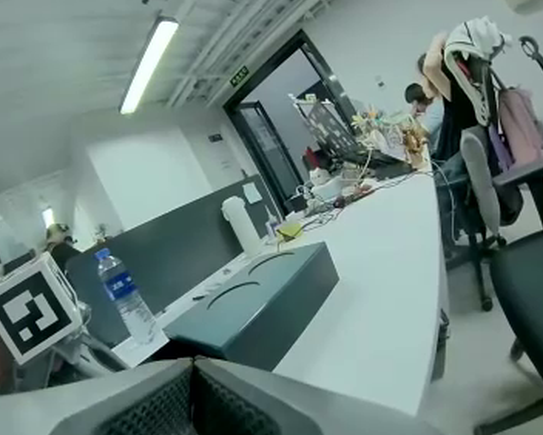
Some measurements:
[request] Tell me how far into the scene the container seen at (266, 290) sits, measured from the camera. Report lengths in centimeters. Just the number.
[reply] 29.8
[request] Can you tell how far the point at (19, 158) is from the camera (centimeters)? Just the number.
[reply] 178.7
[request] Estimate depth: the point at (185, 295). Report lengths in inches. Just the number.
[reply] 24.5
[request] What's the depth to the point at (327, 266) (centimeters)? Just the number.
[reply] 37.5
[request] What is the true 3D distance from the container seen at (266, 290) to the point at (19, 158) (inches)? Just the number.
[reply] 139.3
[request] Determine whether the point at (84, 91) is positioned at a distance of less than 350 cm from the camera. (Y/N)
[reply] Y
